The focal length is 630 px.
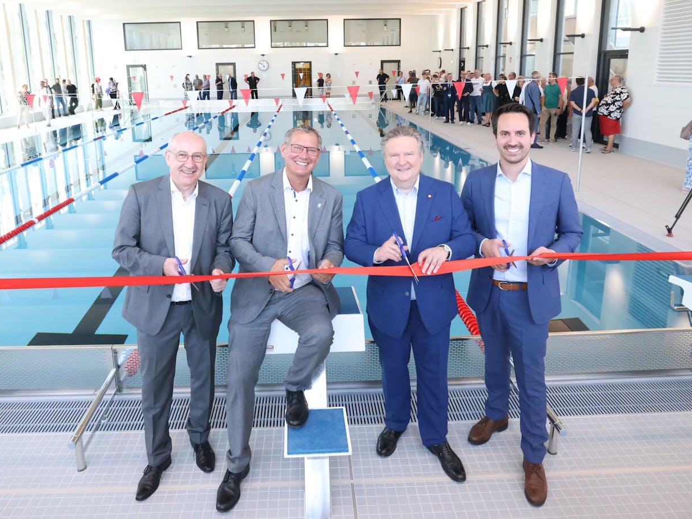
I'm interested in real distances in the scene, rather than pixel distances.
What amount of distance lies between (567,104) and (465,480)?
547 inches

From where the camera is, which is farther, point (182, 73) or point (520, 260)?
point (182, 73)

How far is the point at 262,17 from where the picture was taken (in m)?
33.5

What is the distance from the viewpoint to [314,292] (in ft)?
8.95

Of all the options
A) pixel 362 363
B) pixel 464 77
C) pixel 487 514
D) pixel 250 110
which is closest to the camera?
pixel 487 514

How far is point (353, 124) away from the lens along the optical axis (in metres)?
19.6

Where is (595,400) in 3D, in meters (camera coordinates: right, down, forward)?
(1.32, 0.74, 3.28)

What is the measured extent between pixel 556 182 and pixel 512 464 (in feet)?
4.08

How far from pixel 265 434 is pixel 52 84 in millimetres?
29034

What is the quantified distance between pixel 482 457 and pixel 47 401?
2.23 meters

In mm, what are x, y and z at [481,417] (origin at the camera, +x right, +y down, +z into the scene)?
(687, 797, 3165)

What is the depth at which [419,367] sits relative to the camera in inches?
109

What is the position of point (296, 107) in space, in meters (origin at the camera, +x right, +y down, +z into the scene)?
(-2.30, -7.05, 29.17)

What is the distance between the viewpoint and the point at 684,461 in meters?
2.75

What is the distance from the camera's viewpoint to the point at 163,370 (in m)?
2.68

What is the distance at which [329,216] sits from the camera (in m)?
2.74

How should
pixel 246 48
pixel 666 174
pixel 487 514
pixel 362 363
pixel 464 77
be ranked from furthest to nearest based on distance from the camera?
pixel 246 48
pixel 464 77
pixel 666 174
pixel 362 363
pixel 487 514

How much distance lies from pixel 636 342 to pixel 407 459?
165cm

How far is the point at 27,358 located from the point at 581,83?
504 inches

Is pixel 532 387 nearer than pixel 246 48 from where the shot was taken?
Yes

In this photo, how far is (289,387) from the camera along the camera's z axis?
2619 mm

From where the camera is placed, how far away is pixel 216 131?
19.1 meters

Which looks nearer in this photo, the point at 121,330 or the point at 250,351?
the point at 250,351
